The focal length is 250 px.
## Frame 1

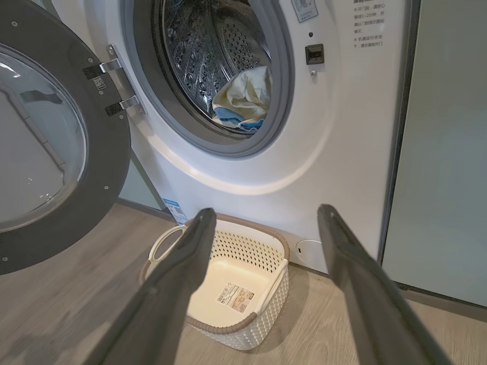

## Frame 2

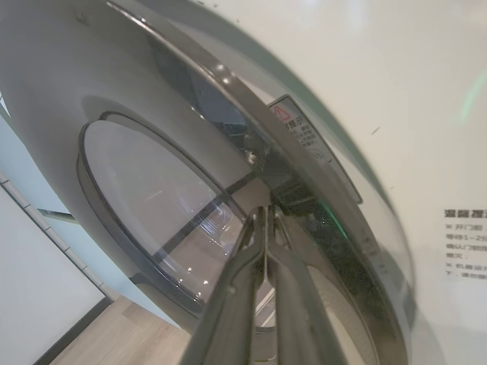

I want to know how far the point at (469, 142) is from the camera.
68 mm

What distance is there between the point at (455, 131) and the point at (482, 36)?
27 mm

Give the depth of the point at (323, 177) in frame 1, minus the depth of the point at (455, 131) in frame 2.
301 mm

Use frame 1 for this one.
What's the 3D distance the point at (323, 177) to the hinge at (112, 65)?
437 mm

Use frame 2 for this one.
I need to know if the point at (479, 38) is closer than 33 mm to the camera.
no

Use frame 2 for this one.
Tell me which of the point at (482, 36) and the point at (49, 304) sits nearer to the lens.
the point at (482, 36)

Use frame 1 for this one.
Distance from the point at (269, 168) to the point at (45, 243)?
444 mm

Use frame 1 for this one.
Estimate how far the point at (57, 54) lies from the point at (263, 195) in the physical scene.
420 mm

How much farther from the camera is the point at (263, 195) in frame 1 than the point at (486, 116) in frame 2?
419 mm

